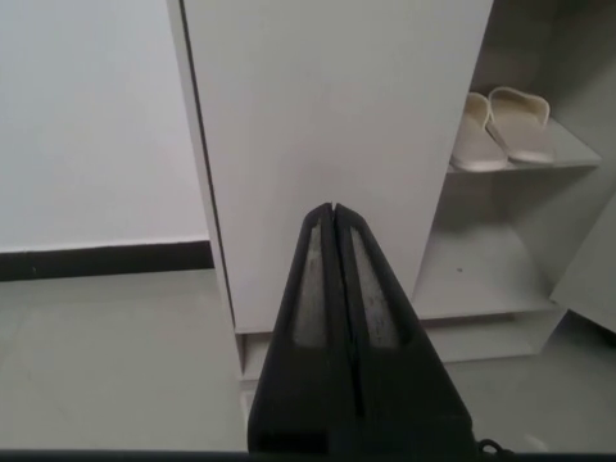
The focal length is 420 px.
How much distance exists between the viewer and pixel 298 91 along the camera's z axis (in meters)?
0.334

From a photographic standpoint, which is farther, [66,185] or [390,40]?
[66,185]

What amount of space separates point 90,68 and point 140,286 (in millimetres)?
373

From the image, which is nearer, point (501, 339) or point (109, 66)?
point (109, 66)

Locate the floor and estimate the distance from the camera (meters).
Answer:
[58,372], 0.634 meters

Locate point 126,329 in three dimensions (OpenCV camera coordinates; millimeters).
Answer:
(-302, 163, 691)

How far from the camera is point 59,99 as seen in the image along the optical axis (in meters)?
0.565

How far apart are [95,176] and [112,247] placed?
0.141m

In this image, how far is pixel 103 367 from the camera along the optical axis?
0.643 m

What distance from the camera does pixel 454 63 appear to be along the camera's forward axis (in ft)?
1.120

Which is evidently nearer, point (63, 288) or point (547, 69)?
point (547, 69)

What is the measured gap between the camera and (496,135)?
527 millimetres

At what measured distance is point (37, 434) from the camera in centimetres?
57.0

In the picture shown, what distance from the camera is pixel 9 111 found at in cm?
56.7

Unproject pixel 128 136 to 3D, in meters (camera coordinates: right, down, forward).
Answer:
(-0.261, -0.138, 0.611)

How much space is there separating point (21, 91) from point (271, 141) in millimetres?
416

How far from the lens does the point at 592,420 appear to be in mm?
619

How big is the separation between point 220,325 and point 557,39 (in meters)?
0.650
